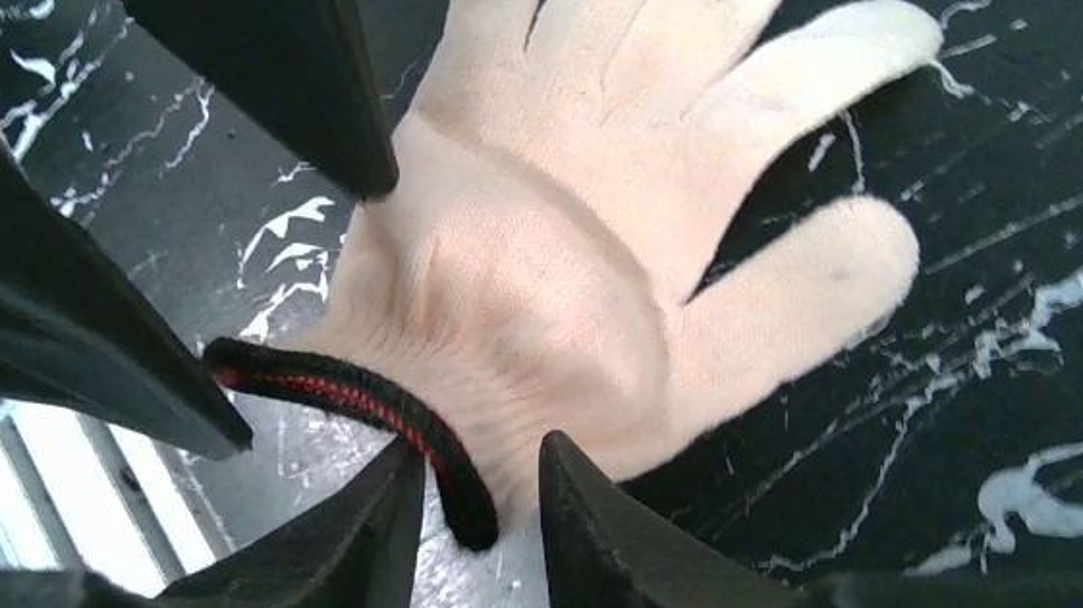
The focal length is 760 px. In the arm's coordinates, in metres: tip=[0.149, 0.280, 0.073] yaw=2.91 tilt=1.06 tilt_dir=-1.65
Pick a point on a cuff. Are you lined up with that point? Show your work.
Cuff: at (358, 404)
Going straight down, the gripper lands at: (482, 449)
Offset right in the image: about -0.018 m
Offset up in the image: about 0.007 m
Image right, in the arm's axes = (cos(yaw), sin(yaw)) = (cos(2.91), sin(2.91)) = (-0.973, 0.230)
Image up, in the arm's axes = (-sin(yaw), cos(yaw)) = (-0.230, -0.973)
Move = offset right * image right + offset up * image up = -0.018 * (-0.973, 0.230) + 0.007 * (-0.230, -0.973) = (0.016, -0.011) m
Target = tip + move = (0.149, 0.280) + (0.016, -0.011) = (0.165, 0.269) m
Distance to move = sqrt(0.016^2 + (-0.011)^2) = 0.019 m
Lined up (within 0.02 m)? 0.019 < 0.02, so yes
